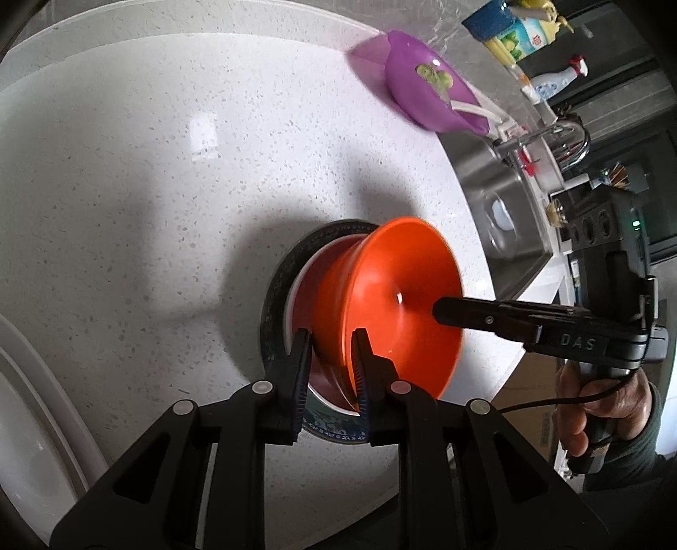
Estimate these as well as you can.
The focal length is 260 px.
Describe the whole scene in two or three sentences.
A gripper reaches toward an orange bowl stacked with a pink bowl on a dark patterned plate, all on a white speckled counter. A purple bowl, a metal sink with a faucet and some bottles are toward the upper right, and white dishware is partly visible at the left edge. On the right, a hand holds another black gripper device marked "DAS" by the orange bowl.
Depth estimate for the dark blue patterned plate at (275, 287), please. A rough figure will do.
Approximately 15 cm.
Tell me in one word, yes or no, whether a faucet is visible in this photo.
Yes
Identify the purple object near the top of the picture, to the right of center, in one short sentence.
It is a purple bowl.
